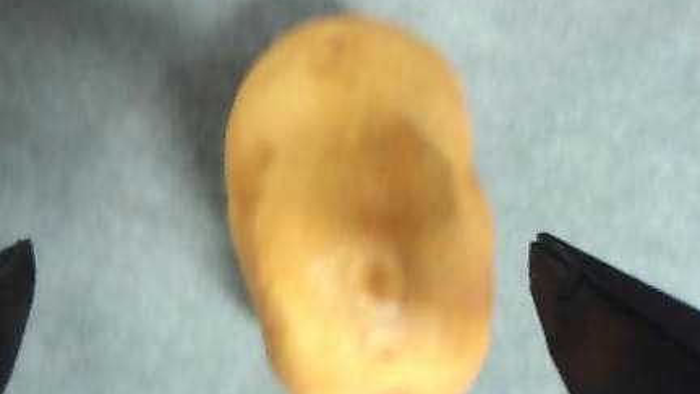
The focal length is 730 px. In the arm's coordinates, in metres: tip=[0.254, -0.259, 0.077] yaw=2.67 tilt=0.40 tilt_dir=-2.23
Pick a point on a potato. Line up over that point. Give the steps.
Potato: at (362, 218)
Spot straight below the gripper: (277, 247)
Error right in the image: about 0.017 m
Error up in the image: about 0.006 m
Image right, in the arm's axes = (cos(yaw), sin(yaw)) = (cos(2.67), sin(2.67)) = (-0.891, 0.454)
Image up, in the arm's axes = (-sin(yaw), cos(yaw)) = (-0.454, -0.891)
Move = error right * image right + error up * image up = 0.017 * (-0.891, 0.454) + 0.006 * (-0.454, -0.891) = (-0.018, 0.002) m
Goal = tip + move = (0.254, -0.259) + (-0.018, 0.002) = (0.236, -0.257) m
Length of the move = sqrt((-0.018)^2 + 0.002^2) = 0.018 m
Lined up before moving (within 0.02 m)? 0.018 < 0.02, so yes
